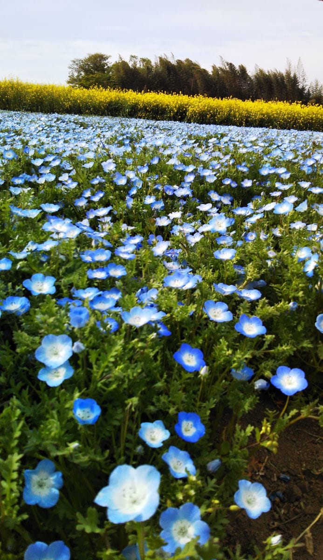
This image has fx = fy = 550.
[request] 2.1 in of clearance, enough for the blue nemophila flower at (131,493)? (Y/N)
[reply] Y.
